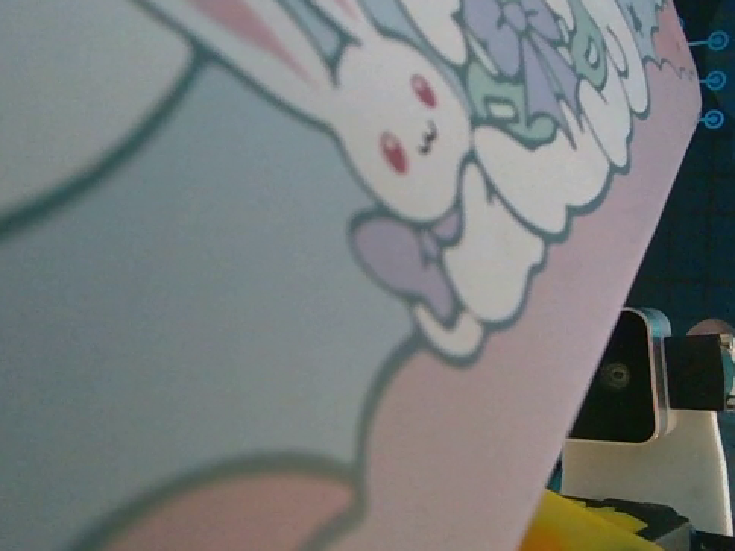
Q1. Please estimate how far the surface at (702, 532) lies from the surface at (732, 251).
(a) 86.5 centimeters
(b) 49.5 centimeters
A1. b

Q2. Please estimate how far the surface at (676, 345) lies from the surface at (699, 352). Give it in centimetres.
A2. 0.7 centimeters

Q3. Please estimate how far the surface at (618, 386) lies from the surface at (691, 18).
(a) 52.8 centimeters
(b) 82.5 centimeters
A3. a

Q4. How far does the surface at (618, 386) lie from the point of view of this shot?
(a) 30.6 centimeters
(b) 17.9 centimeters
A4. b

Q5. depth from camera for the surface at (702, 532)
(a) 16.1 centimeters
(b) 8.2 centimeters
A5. a

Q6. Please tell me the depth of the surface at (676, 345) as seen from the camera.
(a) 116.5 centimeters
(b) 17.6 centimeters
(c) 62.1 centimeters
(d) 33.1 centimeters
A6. b

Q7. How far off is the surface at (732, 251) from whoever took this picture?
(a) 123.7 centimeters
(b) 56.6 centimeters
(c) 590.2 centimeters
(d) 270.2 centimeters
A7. b

